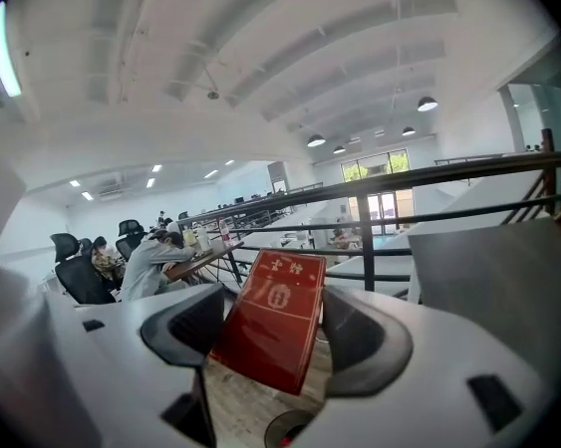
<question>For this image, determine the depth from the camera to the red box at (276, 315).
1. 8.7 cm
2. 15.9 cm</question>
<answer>1. 8.7 cm</answer>
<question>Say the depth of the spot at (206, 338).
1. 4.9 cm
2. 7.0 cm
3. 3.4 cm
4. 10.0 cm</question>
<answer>2. 7.0 cm</answer>
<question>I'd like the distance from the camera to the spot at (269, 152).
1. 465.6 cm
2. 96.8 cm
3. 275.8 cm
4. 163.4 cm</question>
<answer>1. 465.6 cm</answer>
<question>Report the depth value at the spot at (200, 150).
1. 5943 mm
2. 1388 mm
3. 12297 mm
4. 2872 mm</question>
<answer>4. 2872 mm</answer>
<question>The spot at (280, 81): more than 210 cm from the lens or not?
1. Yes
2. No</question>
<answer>1. Yes</answer>
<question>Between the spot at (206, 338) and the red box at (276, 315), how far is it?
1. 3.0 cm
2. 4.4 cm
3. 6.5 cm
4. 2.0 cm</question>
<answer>2. 4.4 cm</answer>
